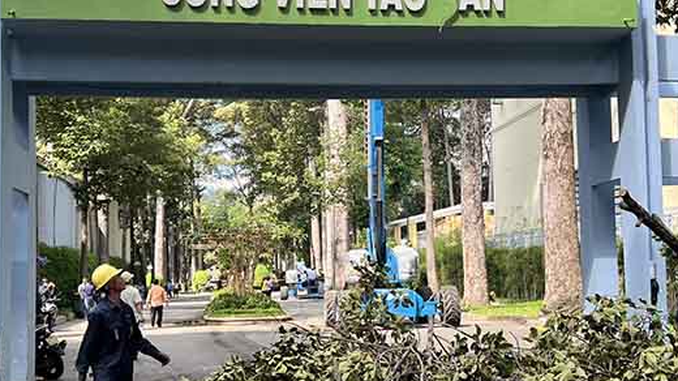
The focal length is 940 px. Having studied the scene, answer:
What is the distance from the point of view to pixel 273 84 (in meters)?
11.2

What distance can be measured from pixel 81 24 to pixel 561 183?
12614 millimetres

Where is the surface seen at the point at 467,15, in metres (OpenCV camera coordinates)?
(1.42, -1.93, 10.47)

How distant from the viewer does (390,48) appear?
36.9 ft

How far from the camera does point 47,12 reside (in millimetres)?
9943

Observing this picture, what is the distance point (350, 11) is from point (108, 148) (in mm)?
20806

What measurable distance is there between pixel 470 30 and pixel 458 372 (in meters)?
4.84

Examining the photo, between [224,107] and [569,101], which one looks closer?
[569,101]

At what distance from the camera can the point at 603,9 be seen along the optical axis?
35.2 ft

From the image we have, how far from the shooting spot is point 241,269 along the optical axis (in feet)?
108

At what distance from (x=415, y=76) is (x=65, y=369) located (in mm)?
8873

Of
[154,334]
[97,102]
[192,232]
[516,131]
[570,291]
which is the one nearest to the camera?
[570,291]

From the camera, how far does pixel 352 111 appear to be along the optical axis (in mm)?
40895

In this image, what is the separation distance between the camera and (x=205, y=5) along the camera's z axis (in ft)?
33.1

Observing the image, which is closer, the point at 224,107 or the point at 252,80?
the point at 252,80

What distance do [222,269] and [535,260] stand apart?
10.9 m

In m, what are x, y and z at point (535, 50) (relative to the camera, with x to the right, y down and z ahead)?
(2.38, -1.70, 11.50)

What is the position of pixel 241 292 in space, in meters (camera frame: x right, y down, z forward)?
(-3.29, 3.47, 31.93)

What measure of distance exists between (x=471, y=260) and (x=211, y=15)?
17880 millimetres

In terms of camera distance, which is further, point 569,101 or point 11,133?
point 569,101

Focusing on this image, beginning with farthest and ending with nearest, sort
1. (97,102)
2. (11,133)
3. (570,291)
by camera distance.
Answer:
(97,102) > (570,291) > (11,133)

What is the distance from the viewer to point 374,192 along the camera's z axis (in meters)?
21.1

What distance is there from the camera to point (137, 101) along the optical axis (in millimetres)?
32172
